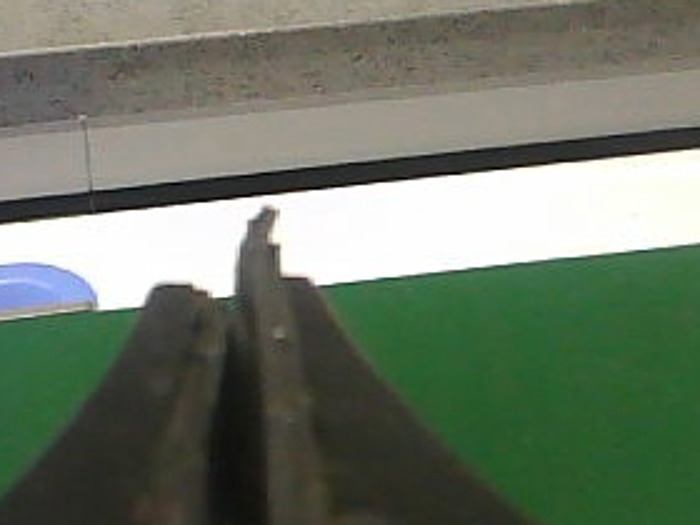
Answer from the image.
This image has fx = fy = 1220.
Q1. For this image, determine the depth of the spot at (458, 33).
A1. Roughly 0.598 m from the viewpoint.

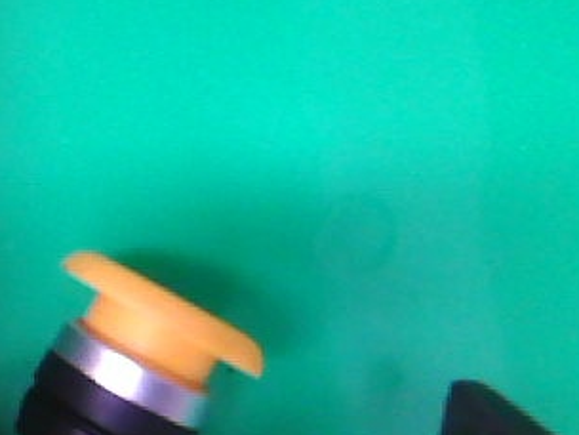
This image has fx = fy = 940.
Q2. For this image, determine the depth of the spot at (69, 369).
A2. Roughly 0.145 m from the viewpoint.

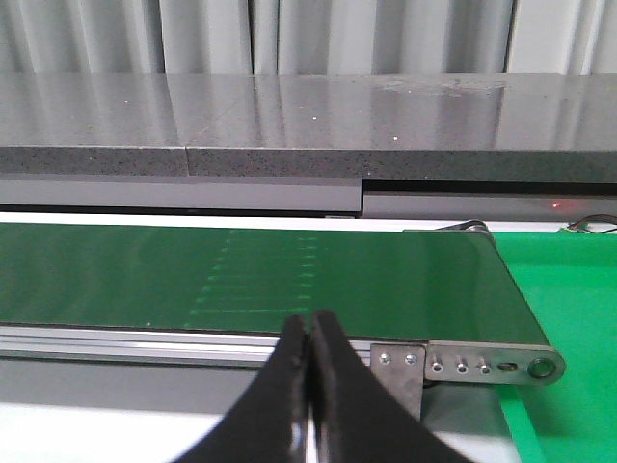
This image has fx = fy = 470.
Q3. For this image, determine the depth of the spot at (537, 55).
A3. Roughly 1.114 m from the viewpoint.

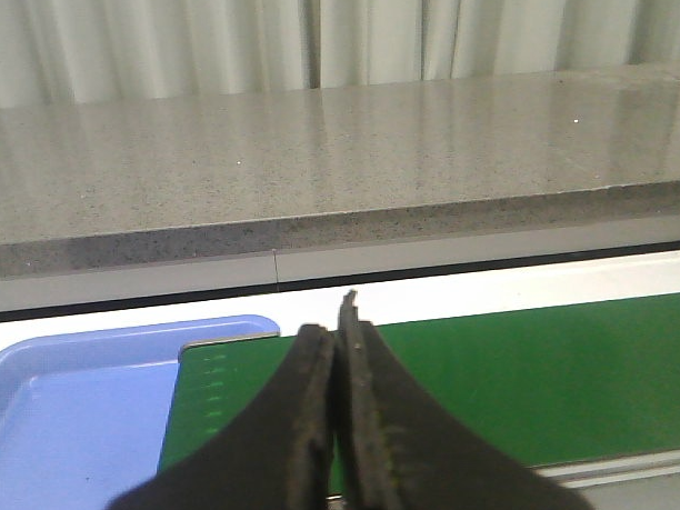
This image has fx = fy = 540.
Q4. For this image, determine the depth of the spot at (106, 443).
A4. Roughly 0.440 m from the viewpoint.

